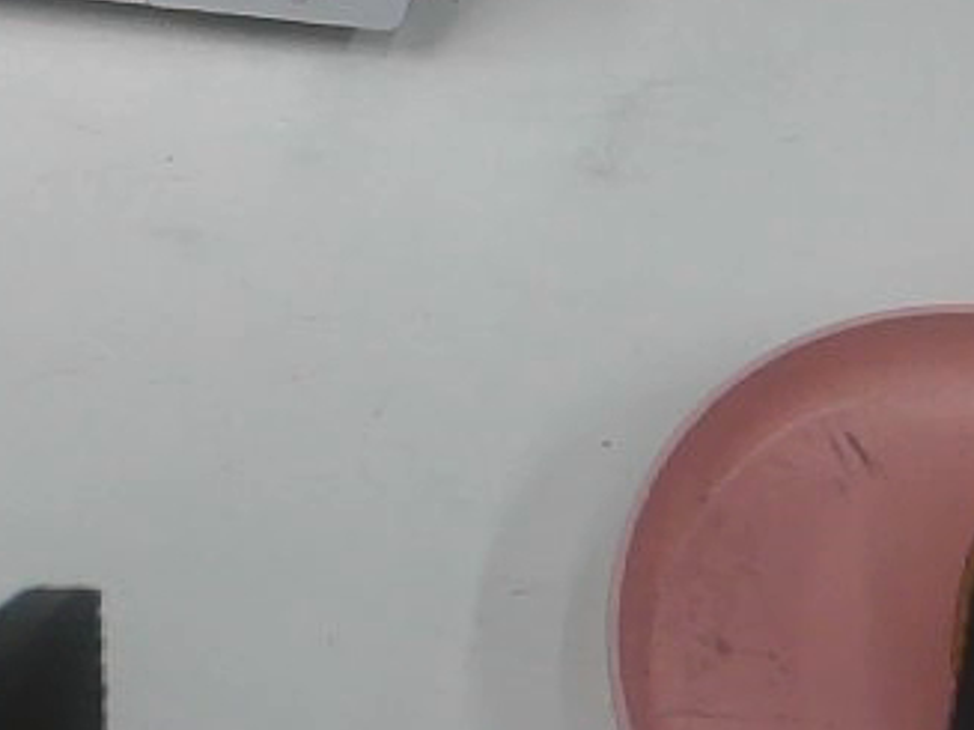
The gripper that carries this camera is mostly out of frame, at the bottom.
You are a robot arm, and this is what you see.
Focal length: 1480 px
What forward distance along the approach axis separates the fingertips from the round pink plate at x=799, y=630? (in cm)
22.7 cm
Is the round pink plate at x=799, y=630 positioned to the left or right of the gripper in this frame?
Right
